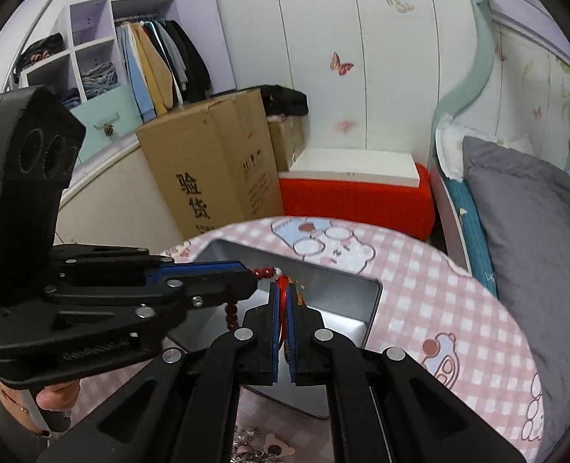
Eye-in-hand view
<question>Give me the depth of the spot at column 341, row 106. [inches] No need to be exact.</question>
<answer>43 in</answer>
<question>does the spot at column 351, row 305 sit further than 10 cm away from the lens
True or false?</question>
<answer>True</answer>
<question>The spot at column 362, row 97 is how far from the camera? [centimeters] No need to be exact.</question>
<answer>101 cm</answer>
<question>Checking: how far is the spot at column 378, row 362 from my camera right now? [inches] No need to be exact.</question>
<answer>3 in</answer>
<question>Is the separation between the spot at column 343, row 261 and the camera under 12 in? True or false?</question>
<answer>True</answer>
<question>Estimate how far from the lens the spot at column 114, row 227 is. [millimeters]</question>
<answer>752 mm</answer>
